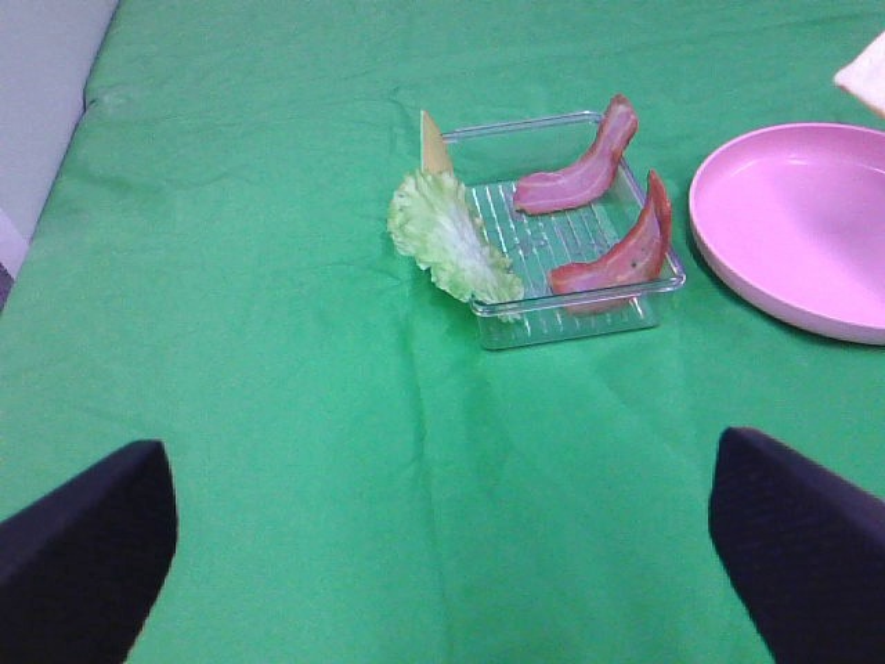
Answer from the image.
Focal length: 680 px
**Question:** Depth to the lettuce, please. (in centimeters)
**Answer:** 43.8 cm

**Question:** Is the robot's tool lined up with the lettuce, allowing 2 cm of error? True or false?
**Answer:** False

